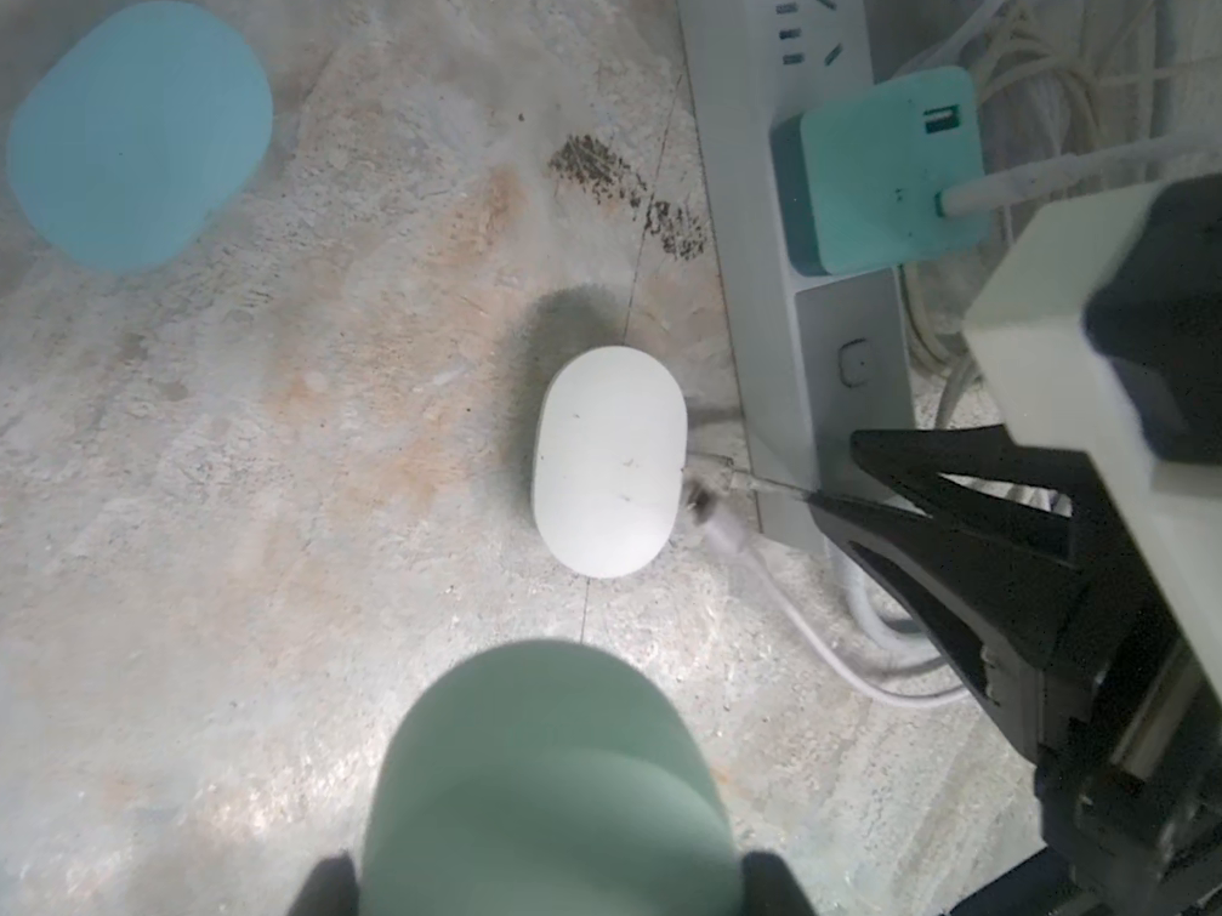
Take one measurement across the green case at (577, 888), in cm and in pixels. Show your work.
Real size ≈ 3.9 cm
Edge pixels: (360, 886), (742, 891)
Size in pixels = √((742 - 360)² + (891 - 886)²) = 382 px
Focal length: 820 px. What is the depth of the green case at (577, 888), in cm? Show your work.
Distance = focal length · real size / size in pixels = 820 · 3.9 / 382 = 8.4 cm
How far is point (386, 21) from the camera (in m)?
0.218
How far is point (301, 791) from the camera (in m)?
0.224
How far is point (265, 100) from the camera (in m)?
0.187
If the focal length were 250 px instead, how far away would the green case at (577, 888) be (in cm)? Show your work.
Distance = focal length · real size / size in pixels = 250 · 3.9 / 382 = 2.6 cm
